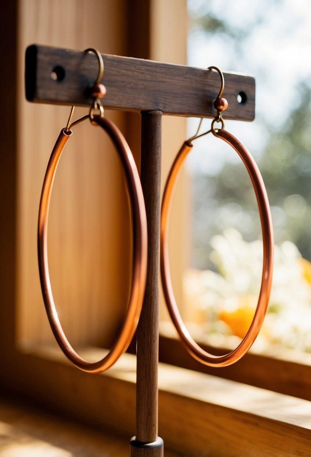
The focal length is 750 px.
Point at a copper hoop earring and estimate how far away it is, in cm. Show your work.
Position in the image: (138, 238)
Edges: (97, 53), (97, 371)
Apparent span = 371 - 53 = 318 px
Real span: about 6.5 cm
Distance = focal length * real span / apparent span = 750 * 6.5 / 318 = 15.3 cm
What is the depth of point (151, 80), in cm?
16.5
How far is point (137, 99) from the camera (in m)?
0.16
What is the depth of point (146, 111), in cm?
16.7
